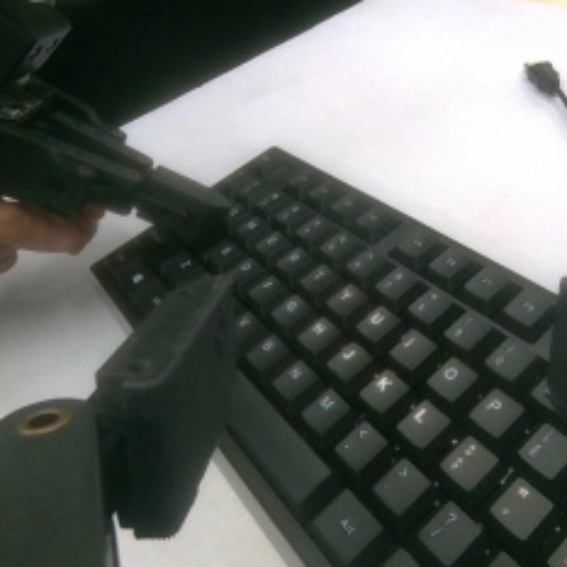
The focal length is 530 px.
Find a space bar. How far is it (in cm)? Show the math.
Position in the image: (298, 475)
Edge pixels: (256, 464), (292, 431)
Size in pixels = sqrt((292 - 256)**2 + (464 - 431)**2) = 49 px
Actual size ~ 1.6 cm
Distance from the camera = focal length * actual size / size in pixels = 530 * 1.6 / 49 = 17.3 cm
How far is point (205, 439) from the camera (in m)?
0.08
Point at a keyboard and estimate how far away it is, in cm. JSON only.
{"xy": [407, 458], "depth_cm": 16.9}
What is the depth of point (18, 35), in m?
0.21
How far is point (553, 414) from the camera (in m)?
0.16
